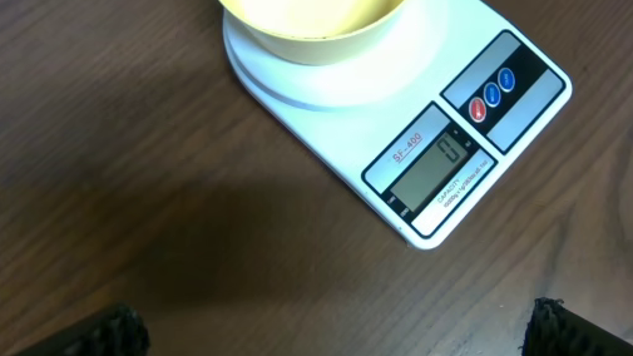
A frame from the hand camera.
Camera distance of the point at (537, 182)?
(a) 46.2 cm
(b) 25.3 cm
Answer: (b) 25.3 cm
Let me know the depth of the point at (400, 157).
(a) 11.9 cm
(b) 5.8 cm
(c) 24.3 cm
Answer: (c) 24.3 cm
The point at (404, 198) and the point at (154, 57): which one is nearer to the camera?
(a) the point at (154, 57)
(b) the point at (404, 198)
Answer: (b) the point at (404, 198)
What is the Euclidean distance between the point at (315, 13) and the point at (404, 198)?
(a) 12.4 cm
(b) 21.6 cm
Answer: (a) 12.4 cm
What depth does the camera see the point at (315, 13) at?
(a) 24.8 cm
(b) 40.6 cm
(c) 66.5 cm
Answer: (a) 24.8 cm
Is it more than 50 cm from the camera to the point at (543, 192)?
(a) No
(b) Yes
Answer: (a) No
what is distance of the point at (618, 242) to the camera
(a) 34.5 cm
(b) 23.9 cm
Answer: (b) 23.9 cm
